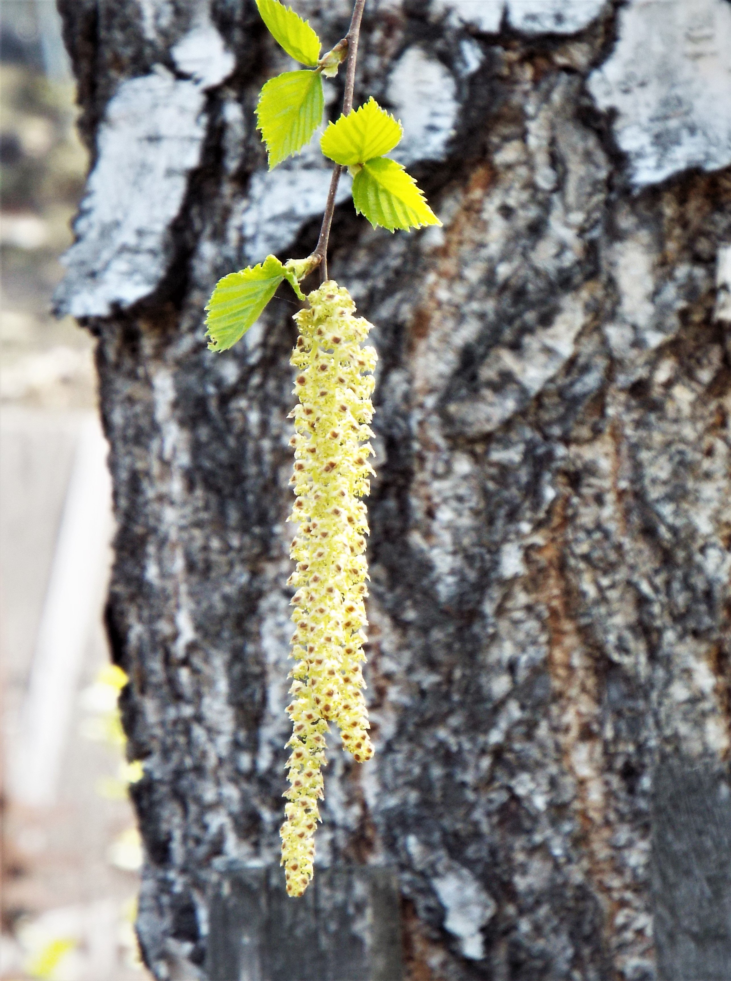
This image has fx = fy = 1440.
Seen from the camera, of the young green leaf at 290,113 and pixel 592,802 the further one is pixel 592,802.
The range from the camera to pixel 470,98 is 26 cm.
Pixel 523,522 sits 26 cm from the camera.
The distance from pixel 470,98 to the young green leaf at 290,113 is 8 cm.
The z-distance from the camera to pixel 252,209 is 27 cm.
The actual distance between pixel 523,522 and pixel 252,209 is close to 8 cm.
